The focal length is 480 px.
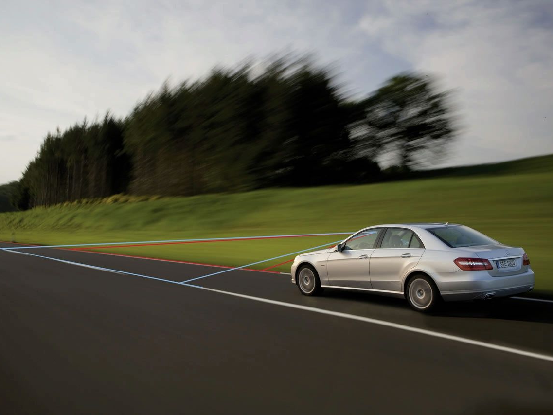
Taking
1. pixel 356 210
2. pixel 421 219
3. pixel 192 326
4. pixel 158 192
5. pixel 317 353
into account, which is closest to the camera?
pixel 317 353

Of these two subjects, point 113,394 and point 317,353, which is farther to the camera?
point 317,353

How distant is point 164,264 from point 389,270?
983 cm

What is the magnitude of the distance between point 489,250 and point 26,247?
2889 cm

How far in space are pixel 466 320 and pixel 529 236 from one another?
8666mm

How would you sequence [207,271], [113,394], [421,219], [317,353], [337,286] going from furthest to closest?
[421,219], [207,271], [337,286], [317,353], [113,394]

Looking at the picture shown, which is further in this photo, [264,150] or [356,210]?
[264,150]

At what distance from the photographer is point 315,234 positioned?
2054 centimetres

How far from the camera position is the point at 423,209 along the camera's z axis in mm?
20723

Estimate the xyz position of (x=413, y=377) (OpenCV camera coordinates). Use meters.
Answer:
(1.27, 1.57, 4.45)

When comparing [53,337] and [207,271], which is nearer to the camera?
[53,337]

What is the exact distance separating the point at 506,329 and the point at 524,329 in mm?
220

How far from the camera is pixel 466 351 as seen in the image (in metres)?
5.20

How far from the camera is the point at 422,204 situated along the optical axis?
21554mm

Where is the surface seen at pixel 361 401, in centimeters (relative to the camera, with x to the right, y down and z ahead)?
(70, 159, 393)

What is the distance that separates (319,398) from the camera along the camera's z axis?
401cm

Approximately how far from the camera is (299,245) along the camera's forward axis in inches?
707

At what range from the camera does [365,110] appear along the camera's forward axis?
138 ft

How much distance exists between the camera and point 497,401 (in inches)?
152

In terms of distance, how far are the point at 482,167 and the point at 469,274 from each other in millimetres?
28839

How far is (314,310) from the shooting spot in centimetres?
768

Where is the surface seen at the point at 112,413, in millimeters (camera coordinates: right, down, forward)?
(-1311, 1645, 3814)

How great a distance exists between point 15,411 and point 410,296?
5392 millimetres
